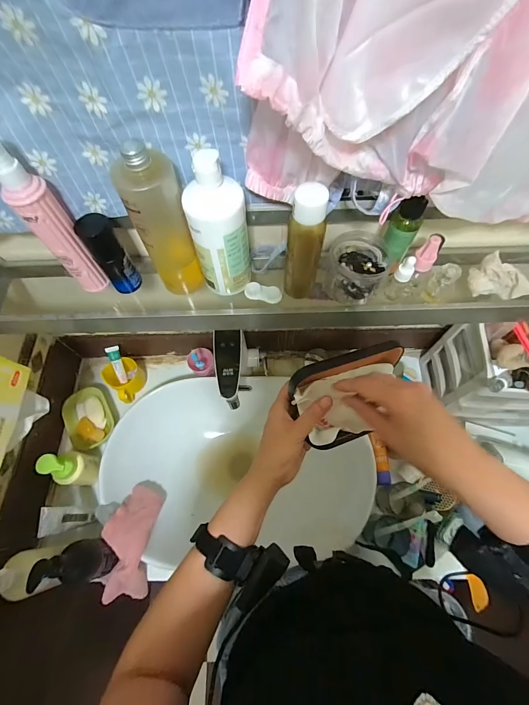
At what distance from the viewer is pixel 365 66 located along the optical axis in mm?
215

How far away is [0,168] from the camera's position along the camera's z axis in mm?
303

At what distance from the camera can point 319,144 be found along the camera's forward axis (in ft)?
0.837

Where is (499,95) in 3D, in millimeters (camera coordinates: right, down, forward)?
(169, -185, 224)

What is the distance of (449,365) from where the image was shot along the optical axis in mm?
685

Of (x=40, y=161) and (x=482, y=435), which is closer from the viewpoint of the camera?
(x=40, y=161)

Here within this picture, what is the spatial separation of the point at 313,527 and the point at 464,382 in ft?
1.420

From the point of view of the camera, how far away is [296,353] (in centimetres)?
84.5

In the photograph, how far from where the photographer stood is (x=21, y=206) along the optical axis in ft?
1.078

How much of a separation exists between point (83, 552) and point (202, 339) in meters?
0.497

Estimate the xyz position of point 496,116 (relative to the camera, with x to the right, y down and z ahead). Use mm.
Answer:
(174, -177, 234)

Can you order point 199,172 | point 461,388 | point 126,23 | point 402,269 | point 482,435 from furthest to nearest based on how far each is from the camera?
point 482,435 → point 461,388 → point 402,269 → point 199,172 → point 126,23

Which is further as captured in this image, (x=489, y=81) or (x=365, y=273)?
(x=365, y=273)

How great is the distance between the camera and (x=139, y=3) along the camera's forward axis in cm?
22.8

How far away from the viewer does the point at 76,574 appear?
599 millimetres

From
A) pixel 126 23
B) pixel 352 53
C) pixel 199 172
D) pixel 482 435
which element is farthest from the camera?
pixel 482 435

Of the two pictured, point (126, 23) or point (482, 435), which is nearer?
point (126, 23)

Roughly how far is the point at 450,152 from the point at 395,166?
0.046m

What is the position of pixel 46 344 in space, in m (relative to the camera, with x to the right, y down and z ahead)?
(-0.490, -0.018, 0.702)

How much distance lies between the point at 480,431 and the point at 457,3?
77.8 centimetres

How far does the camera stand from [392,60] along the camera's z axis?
0.211m

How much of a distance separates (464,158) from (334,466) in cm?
59.9
